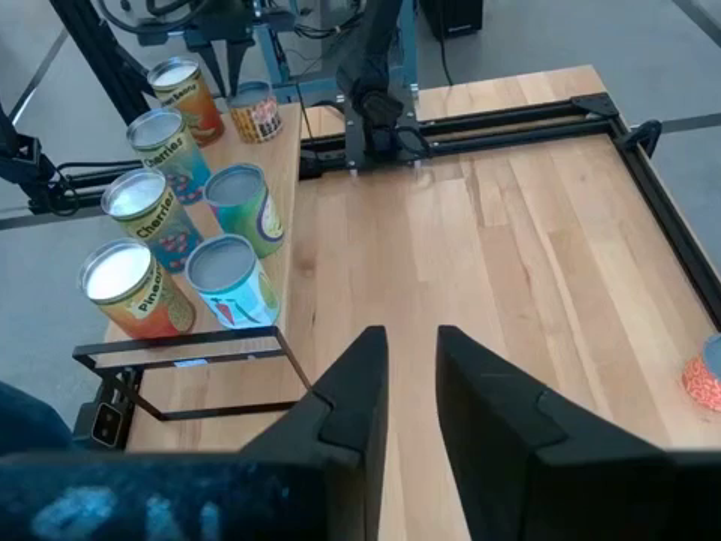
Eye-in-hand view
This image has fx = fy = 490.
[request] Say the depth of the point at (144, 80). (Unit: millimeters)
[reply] 704 millimeters.
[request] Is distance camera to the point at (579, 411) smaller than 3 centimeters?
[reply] No.
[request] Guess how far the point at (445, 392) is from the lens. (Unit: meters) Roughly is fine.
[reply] 0.09 meters.
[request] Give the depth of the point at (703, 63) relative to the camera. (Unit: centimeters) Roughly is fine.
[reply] 215 centimeters.
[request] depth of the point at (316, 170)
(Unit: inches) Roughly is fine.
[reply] 33 inches.
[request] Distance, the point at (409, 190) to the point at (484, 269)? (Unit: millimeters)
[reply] 194 millimeters.
